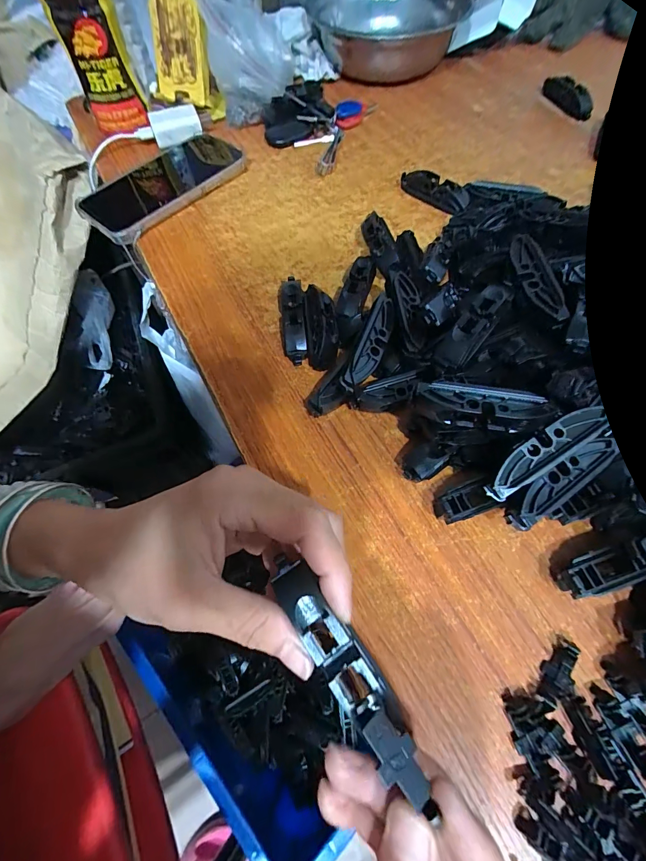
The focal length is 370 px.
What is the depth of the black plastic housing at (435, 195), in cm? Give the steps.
Opposite edges: (402, 174), (468, 206)
Physical size ≈ 7.0 cm
Apparent size = √((468 − 402)² + (206 − 174)²) = 73 px
Distance = focal length × physical size / apparent size = 370 × 7.0 / 73 = 35.5 cm
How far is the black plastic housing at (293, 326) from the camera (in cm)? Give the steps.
Opposite edges: (289, 278), (295, 365)
Physical size ≈ 6.9 cm
Apparent size = √((295 − 289)² + (365 − 278)²) = 87 px
Distance = focal length × physical size / apparent size = 370 × 6.9 / 87 = 29.3 cm
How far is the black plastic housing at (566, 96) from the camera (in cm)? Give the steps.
Opposite edges: (544, 80), (591, 113)
Physical size ≈ 6.5 cm
Apparent size = √((591 − 544)² + (113 − 80)²) = 57 px
Distance = focal length × physical size / apparent size = 370 × 6.5 / 57 = 42.2 cm
